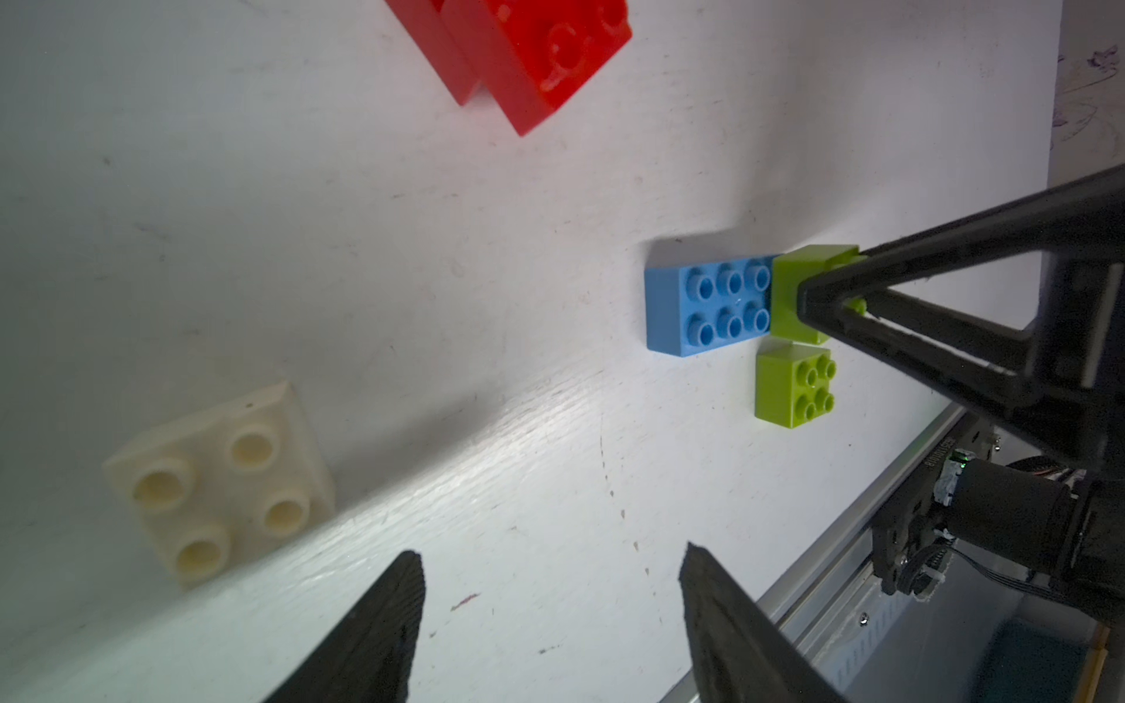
- Tell me if the blue brick at (709,301) would slide into a 80 millimetres opening without touching the sides. (yes/no)
- Yes
- what is distance of the lime-green brick at (794,374) to the camera
- 187 millimetres
